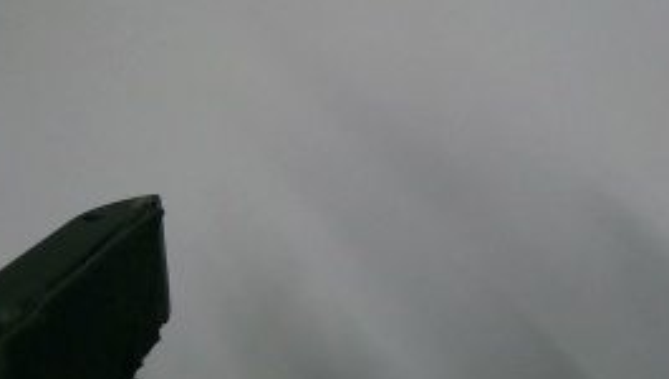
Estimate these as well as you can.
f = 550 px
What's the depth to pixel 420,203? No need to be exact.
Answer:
around 15 cm
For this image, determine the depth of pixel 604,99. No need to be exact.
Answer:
around 16 cm
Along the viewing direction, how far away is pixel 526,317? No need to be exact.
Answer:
around 13 cm
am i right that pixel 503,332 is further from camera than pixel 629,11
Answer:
no
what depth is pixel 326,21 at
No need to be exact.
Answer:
around 19 cm
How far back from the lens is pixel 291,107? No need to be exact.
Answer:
around 17 cm
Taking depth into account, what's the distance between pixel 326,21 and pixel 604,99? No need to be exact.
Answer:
around 9 cm
